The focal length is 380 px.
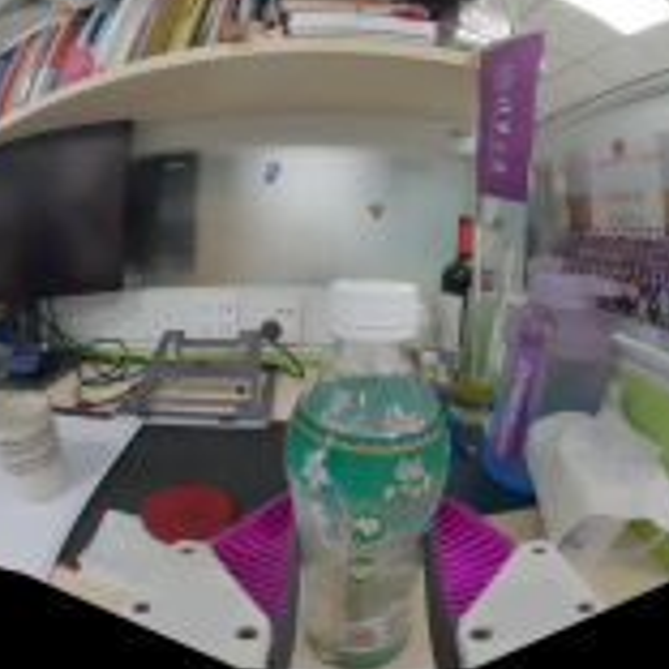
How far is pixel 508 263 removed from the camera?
0.45 m

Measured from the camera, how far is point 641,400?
24.0cm

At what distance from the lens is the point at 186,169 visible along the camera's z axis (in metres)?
0.61

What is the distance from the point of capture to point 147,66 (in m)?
0.34

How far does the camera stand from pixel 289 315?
0.65 m

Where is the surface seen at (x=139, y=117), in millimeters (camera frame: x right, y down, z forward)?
(-353, -384, 514)

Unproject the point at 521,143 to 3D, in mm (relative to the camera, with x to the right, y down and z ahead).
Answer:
(179, -188, 298)

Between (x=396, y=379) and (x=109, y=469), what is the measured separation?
366mm

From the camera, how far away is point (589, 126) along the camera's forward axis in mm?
297

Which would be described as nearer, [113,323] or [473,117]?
[473,117]

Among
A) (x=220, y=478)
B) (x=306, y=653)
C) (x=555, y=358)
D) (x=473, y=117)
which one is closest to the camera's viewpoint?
(x=306, y=653)

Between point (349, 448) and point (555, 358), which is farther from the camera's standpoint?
point (555, 358)

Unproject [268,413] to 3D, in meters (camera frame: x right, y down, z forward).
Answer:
(-0.087, 0.102, 0.473)

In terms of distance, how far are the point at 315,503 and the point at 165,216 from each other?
0.67 meters

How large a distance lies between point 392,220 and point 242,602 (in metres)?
0.65

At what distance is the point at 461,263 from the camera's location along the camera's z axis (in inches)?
23.45

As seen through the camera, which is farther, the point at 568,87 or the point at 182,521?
the point at 568,87

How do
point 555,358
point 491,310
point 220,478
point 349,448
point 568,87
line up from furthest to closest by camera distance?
point 568,87 > point 491,310 > point 220,478 > point 555,358 > point 349,448

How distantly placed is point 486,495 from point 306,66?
0.54 metres

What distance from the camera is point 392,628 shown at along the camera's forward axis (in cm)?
12.3

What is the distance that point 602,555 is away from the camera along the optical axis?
0.18m

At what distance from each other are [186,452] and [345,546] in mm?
332

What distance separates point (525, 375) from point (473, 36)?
18.27 inches
